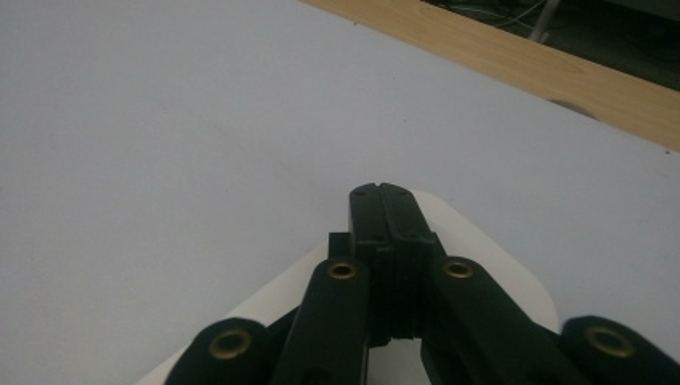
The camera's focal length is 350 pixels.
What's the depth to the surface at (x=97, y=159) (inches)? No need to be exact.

6 in

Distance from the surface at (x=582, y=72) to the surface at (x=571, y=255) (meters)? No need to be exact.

0.18 m

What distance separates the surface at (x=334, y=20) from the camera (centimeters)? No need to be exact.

24 cm

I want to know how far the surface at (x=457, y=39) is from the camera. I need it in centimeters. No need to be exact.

27 cm

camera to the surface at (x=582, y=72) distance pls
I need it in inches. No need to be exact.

10 in

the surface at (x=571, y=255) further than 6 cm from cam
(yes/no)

Yes

